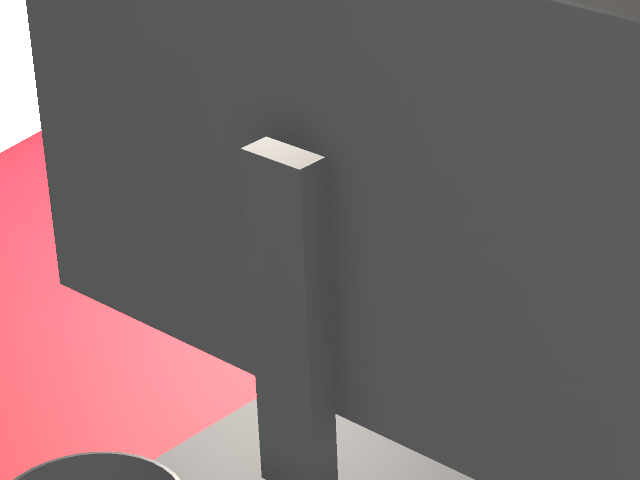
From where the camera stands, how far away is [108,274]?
1381 millimetres

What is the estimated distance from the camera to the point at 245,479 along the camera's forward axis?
128.9cm

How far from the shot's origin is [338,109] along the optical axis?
3.693 ft

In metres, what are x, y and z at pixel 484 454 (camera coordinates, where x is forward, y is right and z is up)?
(1.150, 0.110, -0.143)

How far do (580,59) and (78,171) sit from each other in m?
0.513

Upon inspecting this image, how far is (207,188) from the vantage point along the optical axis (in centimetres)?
125.2

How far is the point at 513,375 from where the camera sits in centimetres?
110.4

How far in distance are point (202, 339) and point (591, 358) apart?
374mm

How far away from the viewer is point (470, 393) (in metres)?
1.138

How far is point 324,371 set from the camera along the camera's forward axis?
1218 millimetres

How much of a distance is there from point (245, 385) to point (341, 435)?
0.122m

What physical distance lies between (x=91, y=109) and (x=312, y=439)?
0.306m

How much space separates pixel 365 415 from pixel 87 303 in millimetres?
421

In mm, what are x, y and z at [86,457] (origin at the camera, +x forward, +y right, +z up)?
(1290, -175, -163)

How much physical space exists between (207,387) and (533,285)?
0.436m

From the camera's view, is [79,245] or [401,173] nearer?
[401,173]

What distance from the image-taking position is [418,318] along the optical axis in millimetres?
1146

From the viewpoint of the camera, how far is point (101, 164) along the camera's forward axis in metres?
1.332

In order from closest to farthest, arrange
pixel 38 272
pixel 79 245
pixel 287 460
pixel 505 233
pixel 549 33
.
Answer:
pixel 549 33 → pixel 505 233 → pixel 287 460 → pixel 79 245 → pixel 38 272

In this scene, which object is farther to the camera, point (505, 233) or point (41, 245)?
point (41, 245)

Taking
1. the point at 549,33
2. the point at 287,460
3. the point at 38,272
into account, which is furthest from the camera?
the point at 38,272

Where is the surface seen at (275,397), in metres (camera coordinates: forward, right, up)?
(1.242, -0.032, -0.113)
